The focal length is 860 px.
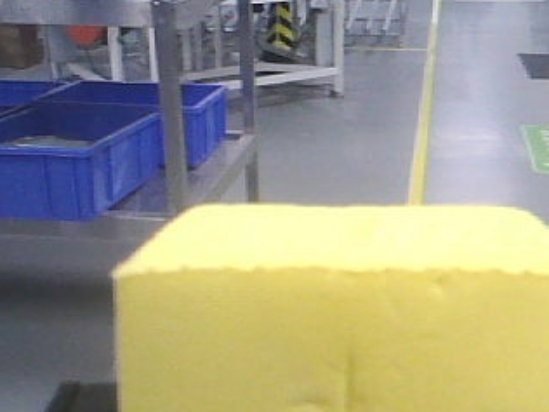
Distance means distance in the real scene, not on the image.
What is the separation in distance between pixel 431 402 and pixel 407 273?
0.043 feet

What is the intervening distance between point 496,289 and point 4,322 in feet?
7.798

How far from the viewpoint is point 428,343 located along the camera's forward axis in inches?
3.18

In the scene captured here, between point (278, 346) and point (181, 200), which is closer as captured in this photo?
point (278, 346)

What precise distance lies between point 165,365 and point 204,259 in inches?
0.43

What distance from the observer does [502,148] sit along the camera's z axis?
362.5 centimetres

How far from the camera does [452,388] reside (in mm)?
82

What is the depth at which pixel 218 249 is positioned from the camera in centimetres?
8.5

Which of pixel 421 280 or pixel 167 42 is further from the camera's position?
pixel 167 42

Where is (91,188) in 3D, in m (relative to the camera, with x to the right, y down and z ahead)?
(-0.401, -0.039, 1.941)

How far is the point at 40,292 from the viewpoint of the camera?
2.481m

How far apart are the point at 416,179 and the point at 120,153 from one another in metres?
1.520

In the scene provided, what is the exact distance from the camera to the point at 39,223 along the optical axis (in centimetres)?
197.4

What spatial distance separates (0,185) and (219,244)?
6.430 ft

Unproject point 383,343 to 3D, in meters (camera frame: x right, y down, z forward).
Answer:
(0.010, 0.013, 0.081)

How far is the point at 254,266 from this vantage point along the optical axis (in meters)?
0.081

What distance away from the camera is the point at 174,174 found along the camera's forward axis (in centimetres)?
194.0

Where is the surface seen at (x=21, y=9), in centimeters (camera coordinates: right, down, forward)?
(-53.4, -41.9, 189.5)

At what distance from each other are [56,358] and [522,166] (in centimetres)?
205.0

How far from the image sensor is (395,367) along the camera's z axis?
81mm

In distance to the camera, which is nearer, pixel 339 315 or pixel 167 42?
pixel 339 315
